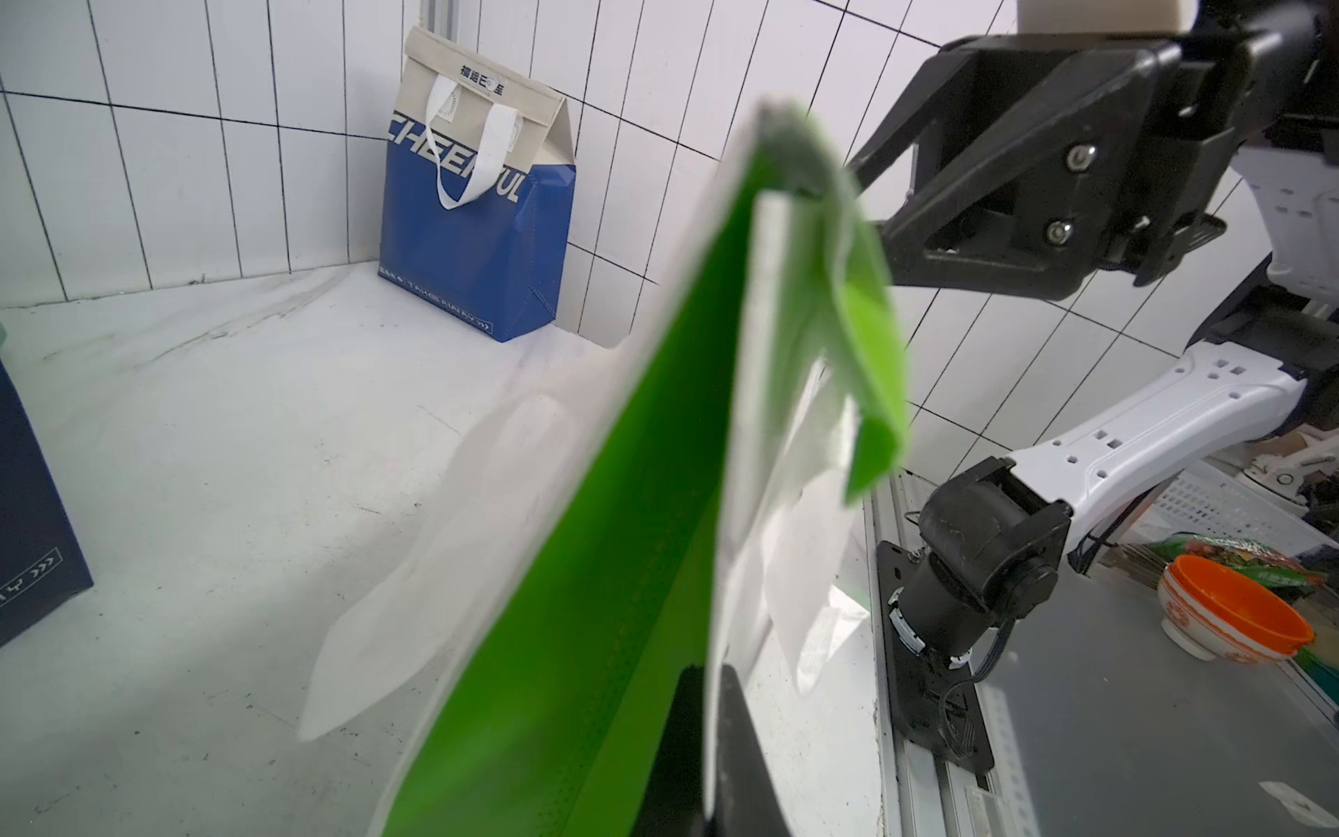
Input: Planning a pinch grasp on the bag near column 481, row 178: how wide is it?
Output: 8.3 inches.
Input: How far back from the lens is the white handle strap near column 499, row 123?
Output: 19.2 inches.
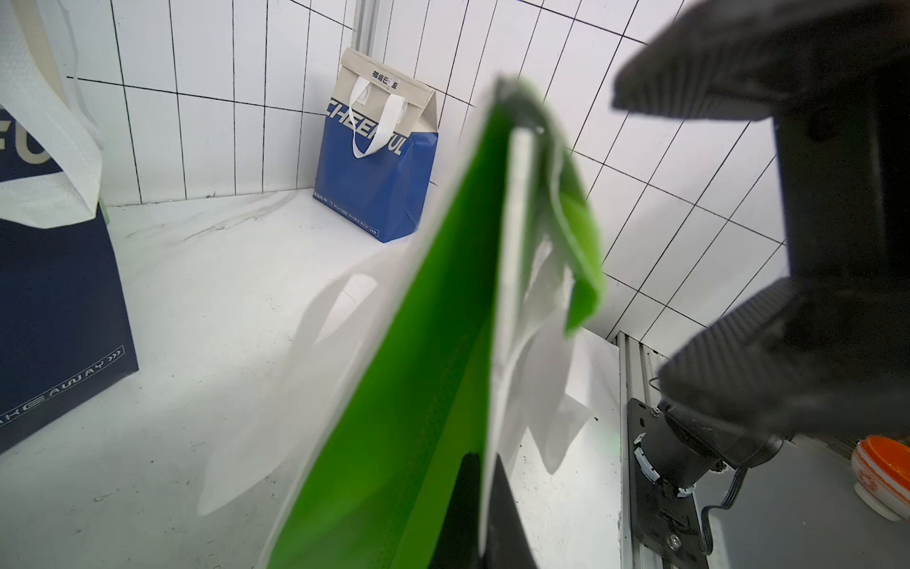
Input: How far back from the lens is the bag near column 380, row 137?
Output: 21.2 inches.
